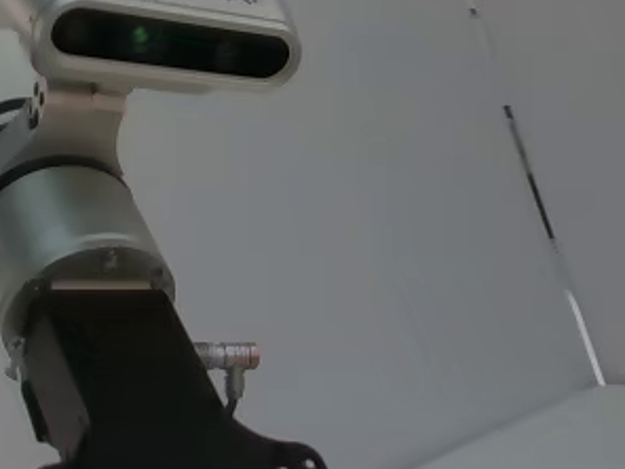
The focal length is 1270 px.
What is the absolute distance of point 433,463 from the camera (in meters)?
0.992

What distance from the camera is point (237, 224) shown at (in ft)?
3.169

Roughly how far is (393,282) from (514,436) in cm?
15.2

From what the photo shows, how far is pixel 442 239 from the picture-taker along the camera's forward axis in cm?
101.5

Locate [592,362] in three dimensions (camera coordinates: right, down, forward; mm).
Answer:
(231, 106, 1047)

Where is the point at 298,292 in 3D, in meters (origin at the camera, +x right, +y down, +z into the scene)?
(-0.011, 0.045, 0.980)

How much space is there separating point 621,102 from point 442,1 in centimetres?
19.9

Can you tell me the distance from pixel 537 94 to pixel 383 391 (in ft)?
0.858

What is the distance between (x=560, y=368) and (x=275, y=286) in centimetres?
25.3

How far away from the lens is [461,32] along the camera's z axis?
1021 mm

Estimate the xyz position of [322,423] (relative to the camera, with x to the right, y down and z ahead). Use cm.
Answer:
(0.7, 14.5, 98.4)

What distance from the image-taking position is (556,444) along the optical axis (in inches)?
36.42

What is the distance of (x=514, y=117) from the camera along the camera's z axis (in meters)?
1.024

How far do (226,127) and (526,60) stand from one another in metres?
0.236

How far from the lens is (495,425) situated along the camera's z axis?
1.027m

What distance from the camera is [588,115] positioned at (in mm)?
926

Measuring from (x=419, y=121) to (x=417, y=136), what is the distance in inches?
0.47

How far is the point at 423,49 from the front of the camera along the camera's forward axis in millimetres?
1013
